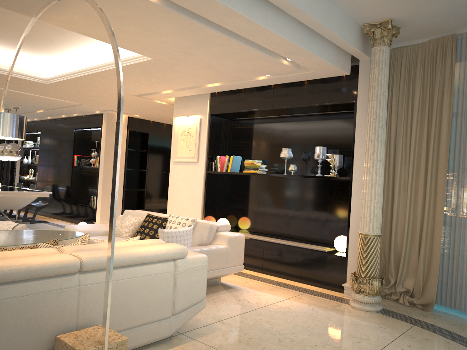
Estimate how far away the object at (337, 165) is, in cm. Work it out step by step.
Opposite edges: (337, 154), (336, 176)
Physical span ≈ 29.2 cm
Apparent span = √((337 - 336)² + (176 - 154)²) = 22 px
Focal length ≈ 400 px
Distance = focal length · physical span / apparent span = 400 · 29.2 / 22 = 530.9 cm
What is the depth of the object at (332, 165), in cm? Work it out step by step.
Opposite edges: (332, 154), (330, 176)
Physical span ≈ 28.2 cm
Apparent span = √((332 - 330)² + (176 - 154)²) = 22 px
Distance = focal length · physical span / apparent span = 400 · 28.2 / 22 = 512.7 cm
